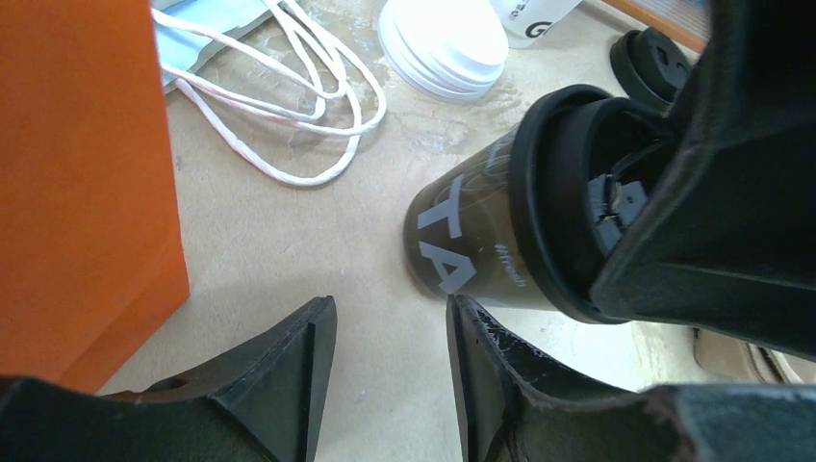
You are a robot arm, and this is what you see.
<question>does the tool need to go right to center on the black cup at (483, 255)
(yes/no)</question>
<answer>yes</answer>
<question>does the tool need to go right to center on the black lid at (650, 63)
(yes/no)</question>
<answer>yes</answer>
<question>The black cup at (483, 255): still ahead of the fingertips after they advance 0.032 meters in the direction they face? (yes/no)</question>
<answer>no</answer>
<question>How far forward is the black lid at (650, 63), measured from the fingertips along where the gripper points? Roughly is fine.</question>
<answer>about 0.28 meters</answer>
